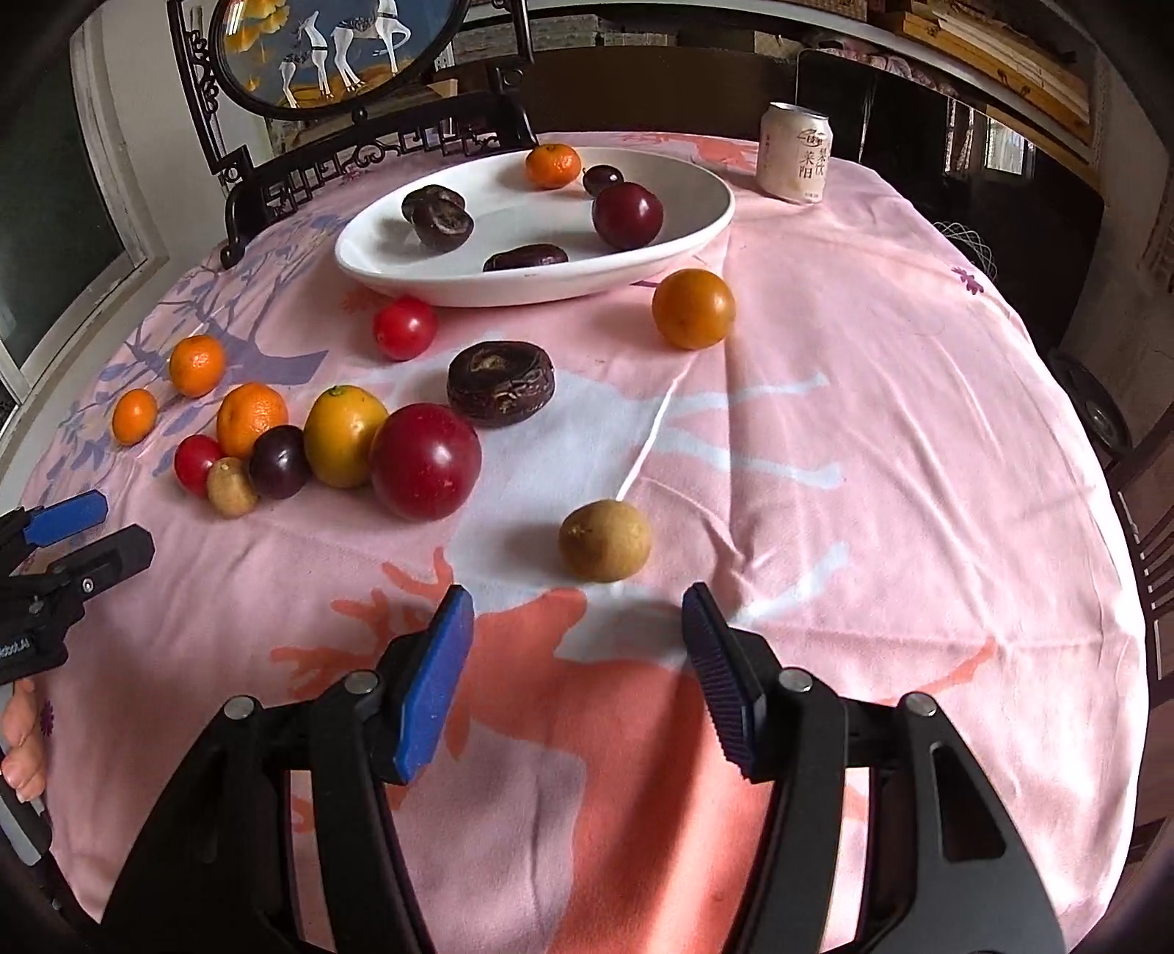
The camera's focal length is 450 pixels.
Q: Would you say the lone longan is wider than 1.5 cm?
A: yes
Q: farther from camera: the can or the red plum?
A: the can
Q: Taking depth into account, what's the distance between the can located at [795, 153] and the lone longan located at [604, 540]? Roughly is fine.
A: ~37 cm
